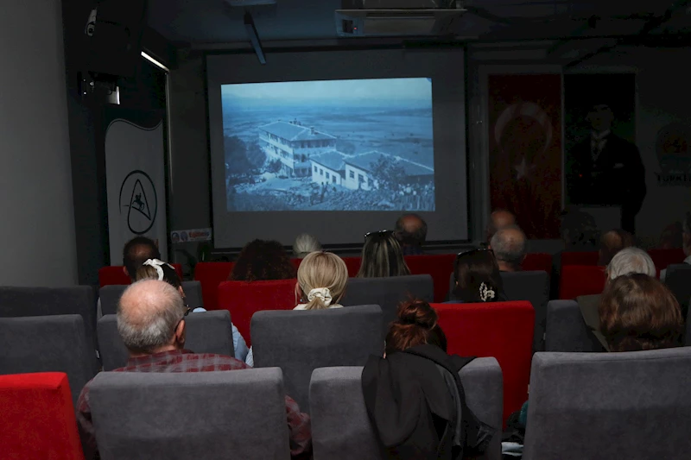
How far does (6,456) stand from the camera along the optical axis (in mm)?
1955

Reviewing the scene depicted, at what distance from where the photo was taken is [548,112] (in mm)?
9578

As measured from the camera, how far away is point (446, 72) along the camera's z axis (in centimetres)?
939

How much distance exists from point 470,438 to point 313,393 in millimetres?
440

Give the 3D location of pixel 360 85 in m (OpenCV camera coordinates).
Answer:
(0.20, -1.92, 9.45)

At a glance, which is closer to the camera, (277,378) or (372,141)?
(277,378)

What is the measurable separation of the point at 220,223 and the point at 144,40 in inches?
104

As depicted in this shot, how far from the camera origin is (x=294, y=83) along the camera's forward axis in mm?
9406

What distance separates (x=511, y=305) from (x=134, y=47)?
4293mm

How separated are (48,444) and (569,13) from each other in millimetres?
7751

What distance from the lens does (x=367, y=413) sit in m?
1.94

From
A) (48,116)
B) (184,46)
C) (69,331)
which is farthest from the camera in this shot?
(184,46)

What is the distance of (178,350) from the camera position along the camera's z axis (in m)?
2.18

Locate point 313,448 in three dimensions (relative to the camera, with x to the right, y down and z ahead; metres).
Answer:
(-0.09, 0.62, 2.00)

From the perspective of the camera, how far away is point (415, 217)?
571 centimetres

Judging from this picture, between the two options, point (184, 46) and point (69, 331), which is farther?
point (184, 46)

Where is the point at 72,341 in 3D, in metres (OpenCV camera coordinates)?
(-1.09, 0.44, 2.83)

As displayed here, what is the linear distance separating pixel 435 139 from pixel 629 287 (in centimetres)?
720

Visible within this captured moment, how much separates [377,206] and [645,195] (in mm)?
3645

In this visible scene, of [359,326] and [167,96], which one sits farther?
[167,96]

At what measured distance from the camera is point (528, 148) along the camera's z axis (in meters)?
9.58

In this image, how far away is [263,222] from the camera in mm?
9570

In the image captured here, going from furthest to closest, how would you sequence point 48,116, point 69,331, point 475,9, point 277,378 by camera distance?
point 475,9 → point 48,116 → point 69,331 → point 277,378
